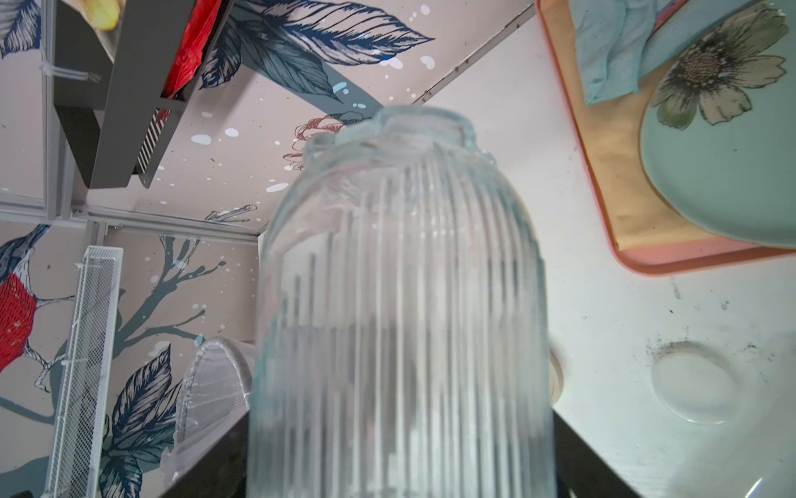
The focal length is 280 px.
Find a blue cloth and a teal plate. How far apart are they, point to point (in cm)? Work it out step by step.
Blue cloth: pixel (617, 52), depth ~ 29.9 cm
Teal plate: pixel (719, 118), depth ~ 25.3 cm
Gap in the image plane ~ 10.3 cm
Depth gap = 29.9 - 25.3 = 4.6 cm
Straight-line distance = sqrt(gap in the image plane**2 + depth gap**2) = sqrt(10.3**2 + 4.6**2) = 11.3 cm
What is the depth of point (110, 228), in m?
0.686
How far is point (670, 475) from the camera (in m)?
0.263
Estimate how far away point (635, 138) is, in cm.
29.1
